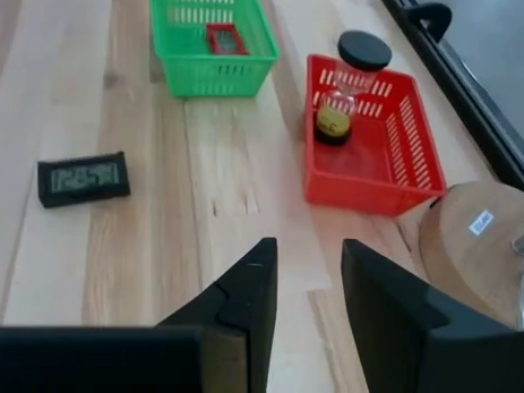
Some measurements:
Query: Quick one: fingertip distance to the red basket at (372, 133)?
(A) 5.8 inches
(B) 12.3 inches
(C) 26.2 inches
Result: B
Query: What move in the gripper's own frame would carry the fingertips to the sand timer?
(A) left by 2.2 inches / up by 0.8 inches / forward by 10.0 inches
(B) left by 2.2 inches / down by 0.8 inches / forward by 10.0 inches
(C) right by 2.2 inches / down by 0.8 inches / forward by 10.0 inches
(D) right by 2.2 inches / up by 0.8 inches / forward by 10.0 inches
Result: D
